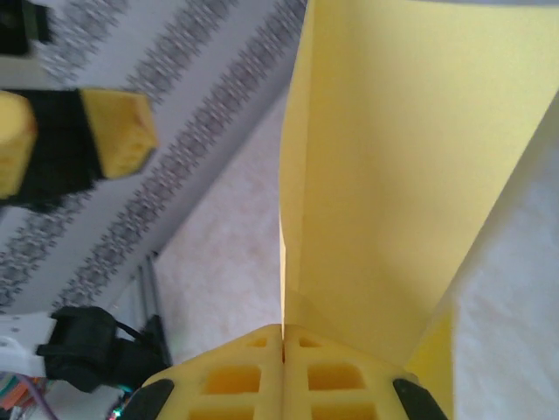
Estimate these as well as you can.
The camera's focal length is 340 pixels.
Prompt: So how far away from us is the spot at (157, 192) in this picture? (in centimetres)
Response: The spot at (157, 192) sits 72.1 cm from the camera.

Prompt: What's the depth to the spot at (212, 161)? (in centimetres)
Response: The spot at (212, 161) lies at roughly 74.6 cm from the camera.

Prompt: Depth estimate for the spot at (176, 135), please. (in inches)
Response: The camera is separated from the spot at (176, 135) by 27.5 in.

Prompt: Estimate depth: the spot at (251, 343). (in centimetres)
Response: The distance between the lens and the spot at (251, 343) is 8.0 cm.

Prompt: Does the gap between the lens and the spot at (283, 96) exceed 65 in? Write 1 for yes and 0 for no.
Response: 0

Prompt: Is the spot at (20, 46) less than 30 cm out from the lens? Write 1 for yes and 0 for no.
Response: 1

